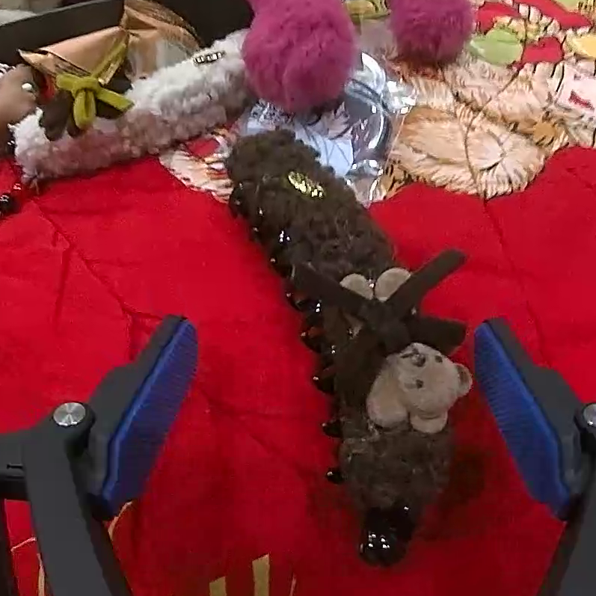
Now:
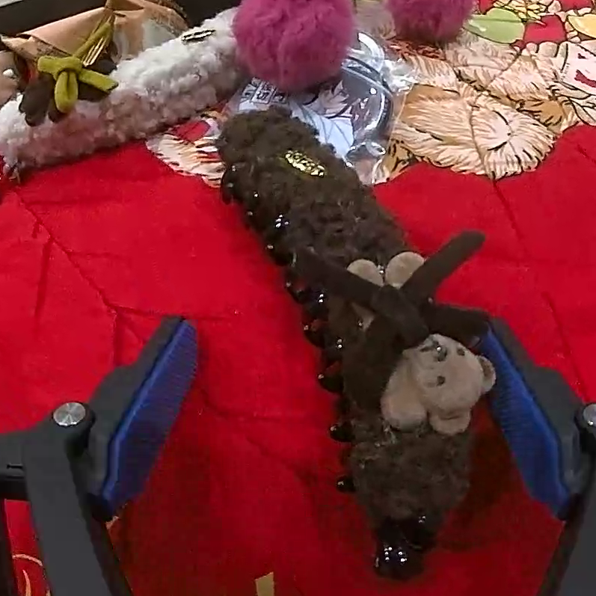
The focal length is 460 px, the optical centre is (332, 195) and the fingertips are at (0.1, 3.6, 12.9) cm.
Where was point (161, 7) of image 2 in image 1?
[174, 26]
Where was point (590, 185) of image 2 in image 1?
[579, 204]
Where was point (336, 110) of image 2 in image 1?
[338, 131]
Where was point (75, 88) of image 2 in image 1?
[93, 106]
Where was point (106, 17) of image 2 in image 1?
[121, 37]
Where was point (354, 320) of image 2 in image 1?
[345, 328]
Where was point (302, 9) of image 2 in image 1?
[307, 37]
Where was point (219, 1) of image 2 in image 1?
[229, 23]
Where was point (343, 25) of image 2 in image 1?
[346, 50]
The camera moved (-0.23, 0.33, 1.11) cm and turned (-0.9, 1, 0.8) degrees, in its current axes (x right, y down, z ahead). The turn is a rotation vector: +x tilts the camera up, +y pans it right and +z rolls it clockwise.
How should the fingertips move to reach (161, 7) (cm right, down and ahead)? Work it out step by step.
Match in image 1: (174, 26)
Lens distortion: too large to triangulate
Estimated depth ≈ 18.3 cm
Right of the camera ≈ -7.6 cm
Down from the camera ≈ -8.4 cm
Offset = (right, down, depth) - fingertips = (-7.6, -8.4, 18.3) - (0.1, 3.6, 12.9) = (-7.7, -12.0, 5.4) cm
Between the fingers? no
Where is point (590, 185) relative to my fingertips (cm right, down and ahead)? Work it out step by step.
Match in image 1: (579, 204)
Lens distortion: too large to triangulate
Estimated depth ≈ 14.8 cm
Right of the camera ≈ 9.3 cm
Down from the camera ≈ -0.4 cm
Offset = (right, down, depth) - fingertips = (9.3, -0.4, 14.8) - (0.1, 3.6, 12.9) = (9.2, -4.0, 1.9) cm
Between the fingers? no
